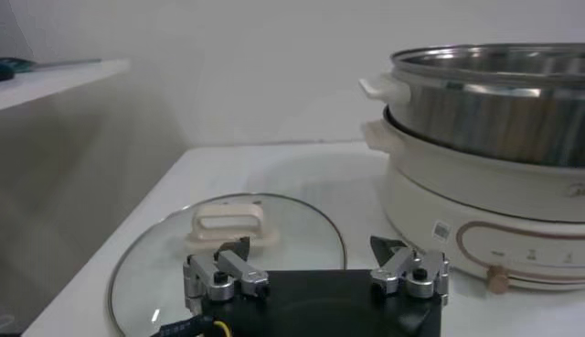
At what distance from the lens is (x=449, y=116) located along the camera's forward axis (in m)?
0.277

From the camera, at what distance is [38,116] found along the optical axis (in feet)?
2.324

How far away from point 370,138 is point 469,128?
12.4 centimetres

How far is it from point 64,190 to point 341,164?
0.738m

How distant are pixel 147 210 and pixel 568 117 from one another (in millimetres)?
531

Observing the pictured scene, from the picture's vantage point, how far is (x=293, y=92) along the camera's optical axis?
671 mm

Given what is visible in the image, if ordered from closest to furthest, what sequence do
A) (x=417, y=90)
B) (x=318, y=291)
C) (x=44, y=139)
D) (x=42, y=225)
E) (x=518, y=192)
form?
(x=318, y=291)
(x=518, y=192)
(x=417, y=90)
(x=44, y=139)
(x=42, y=225)

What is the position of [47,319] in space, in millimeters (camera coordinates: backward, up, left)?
(-312, -155, 260)

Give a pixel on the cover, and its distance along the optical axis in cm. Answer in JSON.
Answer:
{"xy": [163, 272], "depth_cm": 36.1}

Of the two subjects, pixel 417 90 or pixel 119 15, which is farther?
pixel 119 15

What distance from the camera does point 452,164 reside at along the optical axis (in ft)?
0.954

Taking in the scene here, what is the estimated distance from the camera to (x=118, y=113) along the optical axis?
0.702 metres

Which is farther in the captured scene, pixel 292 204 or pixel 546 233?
pixel 292 204

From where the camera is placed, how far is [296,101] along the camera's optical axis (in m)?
0.680

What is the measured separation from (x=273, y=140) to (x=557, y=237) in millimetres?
554

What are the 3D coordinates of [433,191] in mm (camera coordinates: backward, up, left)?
(-323, -22, -149)

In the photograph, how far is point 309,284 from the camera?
159mm

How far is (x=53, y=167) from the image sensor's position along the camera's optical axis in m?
0.765

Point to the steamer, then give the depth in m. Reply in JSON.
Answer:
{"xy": [494, 128], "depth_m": 0.253}
